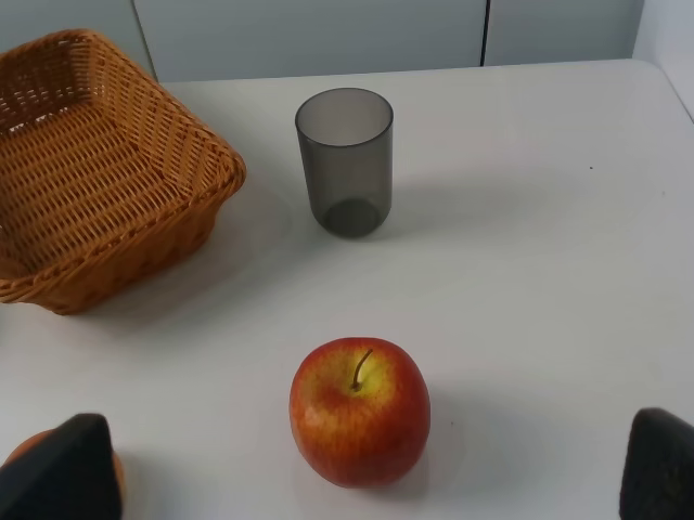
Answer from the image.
The distance from the grey translucent cup @ (345, 161) to the red apple @ (358, 410) is 18.3 centimeters.
The grey translucent cup is roughly 6.4 centimeters across.
In the depth comparison of the grey translucent cup and the basket, the closer one is the grey translucent cup.
The red apple sits 33.6 centimeters from the camera.
